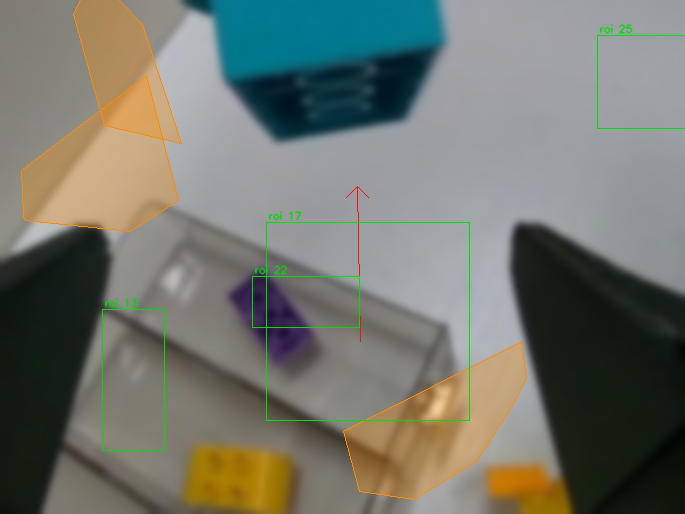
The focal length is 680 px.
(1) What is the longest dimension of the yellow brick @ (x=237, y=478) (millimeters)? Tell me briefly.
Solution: around 60 mm
